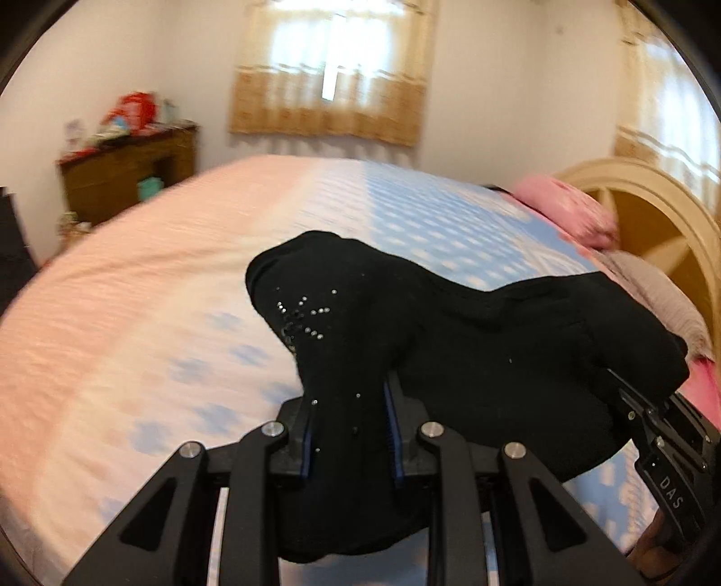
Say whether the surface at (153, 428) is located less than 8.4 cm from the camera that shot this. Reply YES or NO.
NO
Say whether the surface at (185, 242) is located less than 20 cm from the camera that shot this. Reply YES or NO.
NO
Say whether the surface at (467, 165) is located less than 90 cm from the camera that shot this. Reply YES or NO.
NO
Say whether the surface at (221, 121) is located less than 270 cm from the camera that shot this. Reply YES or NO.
YES
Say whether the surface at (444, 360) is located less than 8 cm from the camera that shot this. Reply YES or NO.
NO
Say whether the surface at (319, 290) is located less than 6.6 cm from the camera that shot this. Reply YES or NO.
NO
